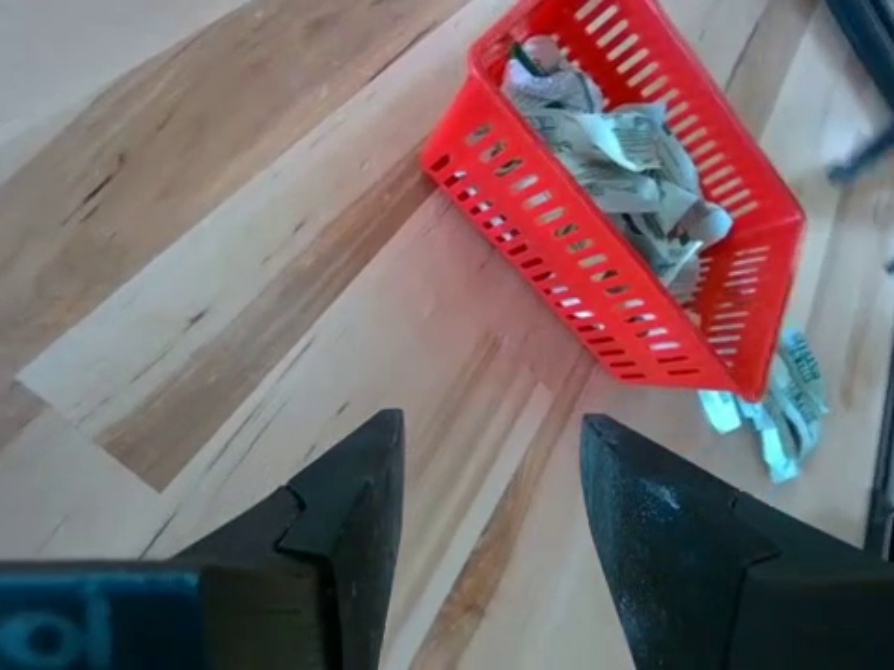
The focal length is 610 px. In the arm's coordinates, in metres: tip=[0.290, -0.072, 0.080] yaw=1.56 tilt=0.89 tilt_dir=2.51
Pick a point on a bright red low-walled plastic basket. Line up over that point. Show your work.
Bright red low-walled plastic basket: pixel (509, 185)
Spot straight below the gripper: (313, 485)
Offset right in the picture ≈ 0.041 m
Offset up in the picture ≈ 0.092 m
Picture right, in the arm's axes = (cos(yaw), sin(yaw)) = (cos(1.56), sin(1.56)) = (0.011, 1.000)
Picture up, in the arm's axes = (-sin(yaw), cos(yaw)) = (-1.000, 0.011)
Move = offset right × picture right + offset up × picture up = 0.041 × (0.011, 1.000) + 0.092 × (-1.000, 0.011) = (-0.092, 0.042) m
New position = tip + move = (0.290, -0.072) + (-0.092, 0.042) = (0.198, -0.030) m
Length of the move = √((-0.092)² + 0.042²) = 0.101 m
Lined up already (within 0.02 m)? 0.101 ≥ 0.02, so no
